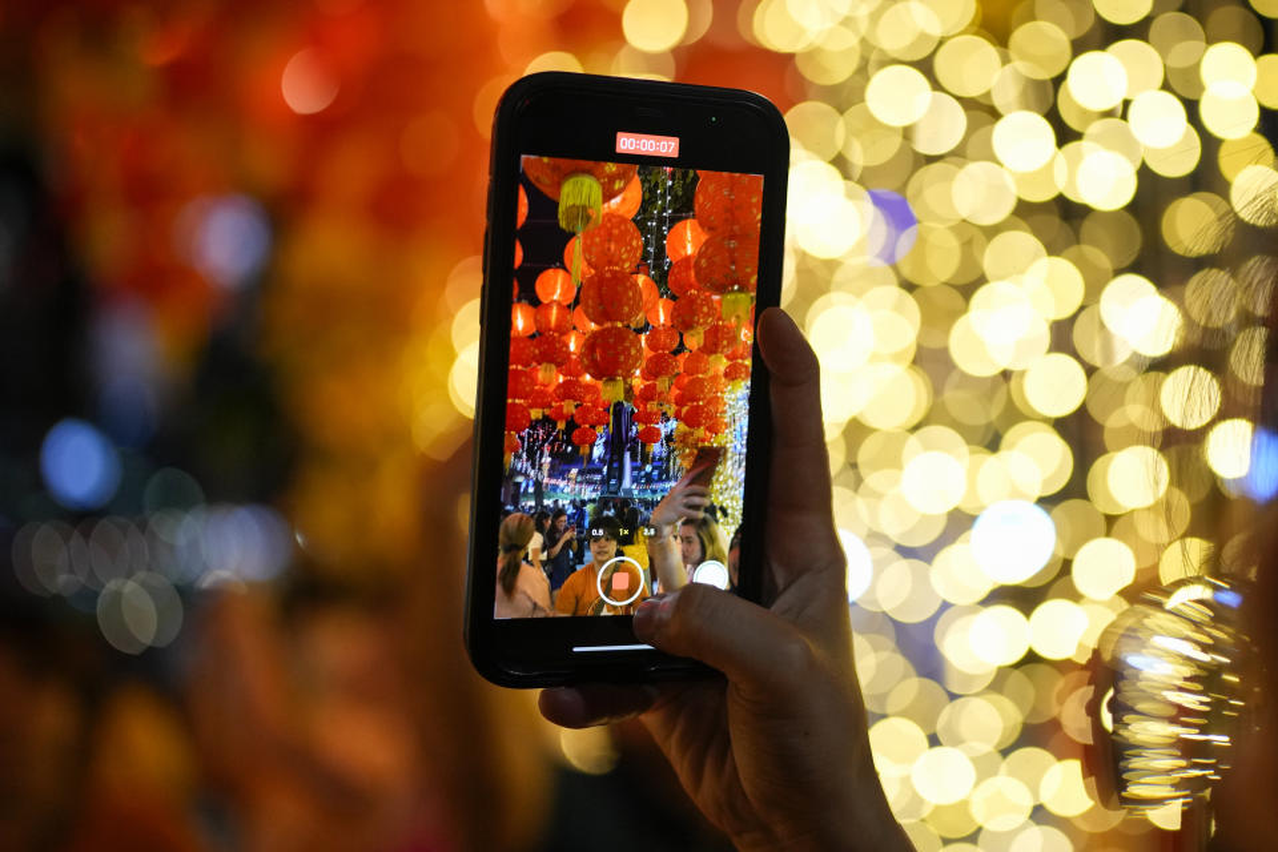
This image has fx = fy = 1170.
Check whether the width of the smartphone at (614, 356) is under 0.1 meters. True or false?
true
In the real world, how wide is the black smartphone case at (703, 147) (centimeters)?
6.9 centimeters
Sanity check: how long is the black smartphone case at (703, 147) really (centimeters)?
15.1 centimeters
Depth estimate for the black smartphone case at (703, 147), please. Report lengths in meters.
0.296 meters
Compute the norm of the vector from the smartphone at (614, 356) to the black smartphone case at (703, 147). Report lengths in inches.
2.3 inches
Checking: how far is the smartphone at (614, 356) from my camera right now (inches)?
11.6 inches
